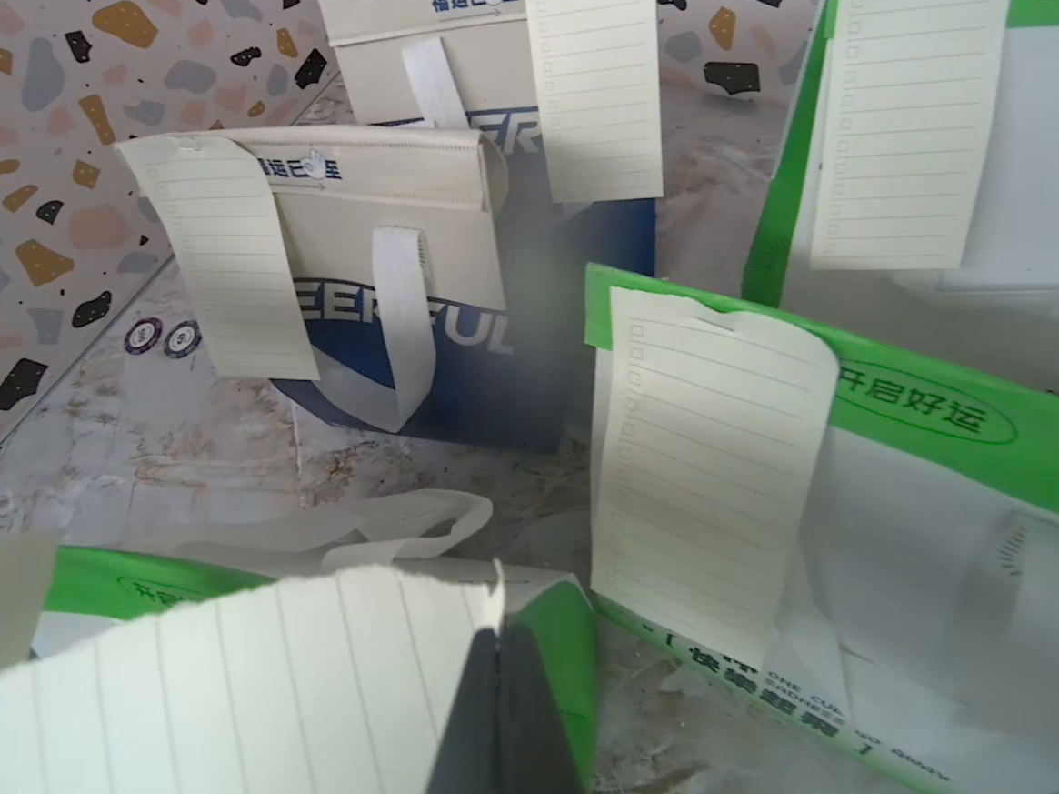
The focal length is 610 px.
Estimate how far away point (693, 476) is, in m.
0.21
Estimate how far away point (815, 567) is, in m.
0.22
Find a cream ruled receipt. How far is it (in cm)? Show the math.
Location: (913, 66)
Opposite edges: (823, 89), (992, 117)
Span in the image = √((992 − 823)² + (117 − 89)²) = 171 px
Real span ≈ 7.5 cm
Distance from the camera = focal length × real span / span in the image = 610 × 7.5 / 171 = 26.8 cm
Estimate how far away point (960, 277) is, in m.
0.32
